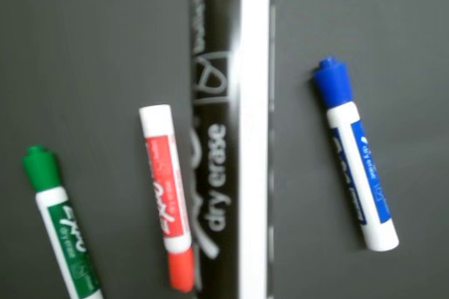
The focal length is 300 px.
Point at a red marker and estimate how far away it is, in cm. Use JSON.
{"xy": [168, 195], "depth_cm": 18.5}
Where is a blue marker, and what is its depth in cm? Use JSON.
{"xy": [354, 152], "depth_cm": 17.7}
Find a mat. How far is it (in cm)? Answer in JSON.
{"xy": [84, 52], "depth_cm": 19.4}
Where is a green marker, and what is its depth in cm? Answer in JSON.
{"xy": [64, 235], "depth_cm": 19.5}
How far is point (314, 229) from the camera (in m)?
0.20
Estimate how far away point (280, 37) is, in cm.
18.8
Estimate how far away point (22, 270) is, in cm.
21.6
